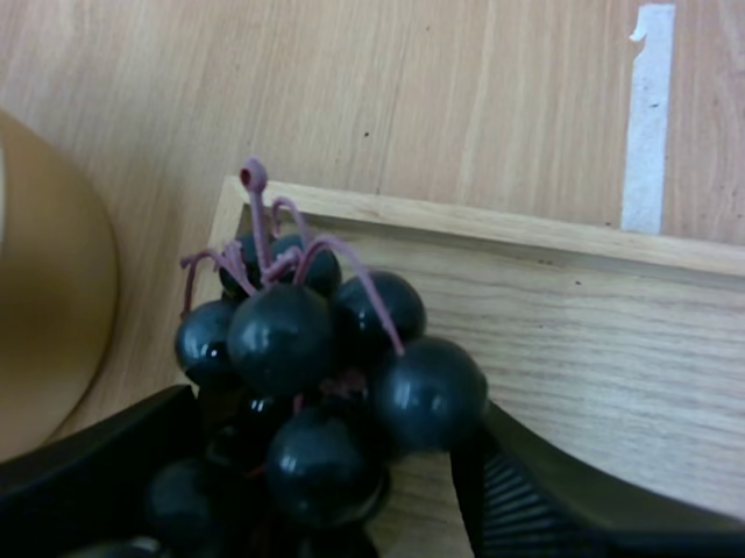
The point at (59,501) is 0.08 metres above the work surface.
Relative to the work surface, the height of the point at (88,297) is 0.02 metres.
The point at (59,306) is 0.03 metres above the work surface.
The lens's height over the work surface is 0.15 metres.
